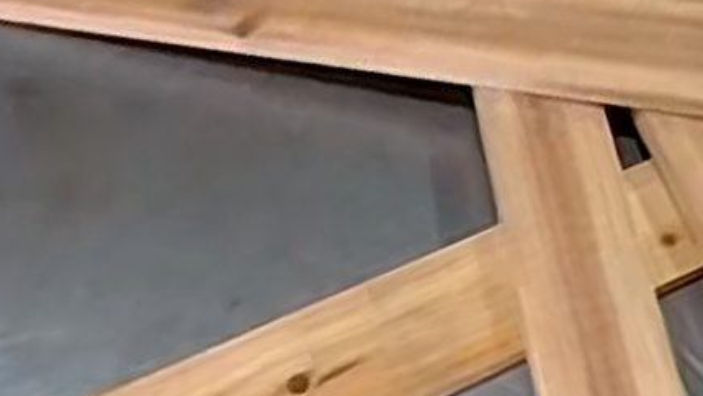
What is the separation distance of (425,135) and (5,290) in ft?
0.666

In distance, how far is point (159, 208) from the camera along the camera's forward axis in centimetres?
56.4

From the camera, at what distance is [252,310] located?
0.549 m

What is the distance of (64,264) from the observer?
55.2 centimetres

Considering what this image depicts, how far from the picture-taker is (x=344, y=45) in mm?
588

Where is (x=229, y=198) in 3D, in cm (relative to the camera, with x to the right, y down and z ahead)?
(-5.6, 0.0, 56.8)

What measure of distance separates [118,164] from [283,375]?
135 mm

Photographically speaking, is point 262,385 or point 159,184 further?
point 159,184

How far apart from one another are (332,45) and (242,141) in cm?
6.4

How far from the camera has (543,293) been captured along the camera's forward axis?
52.6 centimetres

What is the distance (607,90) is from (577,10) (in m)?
0.042

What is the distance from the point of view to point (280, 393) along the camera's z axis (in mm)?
509

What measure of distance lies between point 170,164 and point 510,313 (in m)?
0.172

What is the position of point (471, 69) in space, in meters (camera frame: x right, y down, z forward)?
(0.058, -0.062, 0.582)

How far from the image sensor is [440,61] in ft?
1.920

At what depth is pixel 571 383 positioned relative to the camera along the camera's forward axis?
1.646ft

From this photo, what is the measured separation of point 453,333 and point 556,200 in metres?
0.080

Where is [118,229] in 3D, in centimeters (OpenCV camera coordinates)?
(-10.5, 1.4, 56.0)

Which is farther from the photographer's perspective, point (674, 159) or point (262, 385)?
point (674, 159)

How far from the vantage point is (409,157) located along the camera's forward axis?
581mm

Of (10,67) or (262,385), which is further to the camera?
(10,67)
